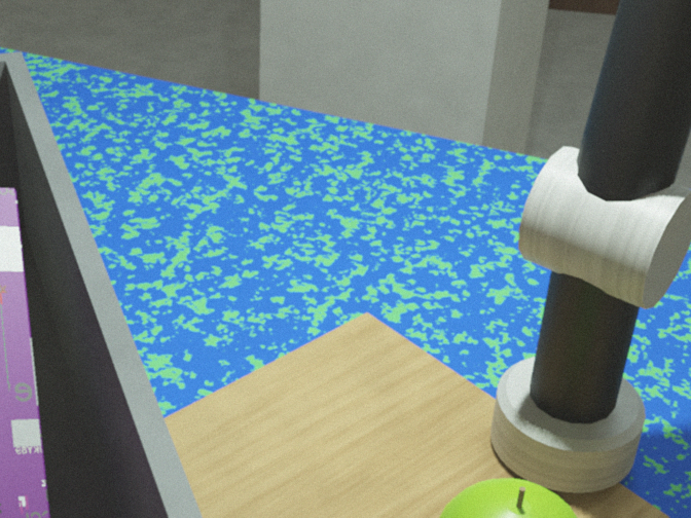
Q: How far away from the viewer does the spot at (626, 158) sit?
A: About 0.493m.
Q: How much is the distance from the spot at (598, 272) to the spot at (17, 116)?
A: About 0.347m.
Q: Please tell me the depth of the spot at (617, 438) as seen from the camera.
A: About 0.560m.
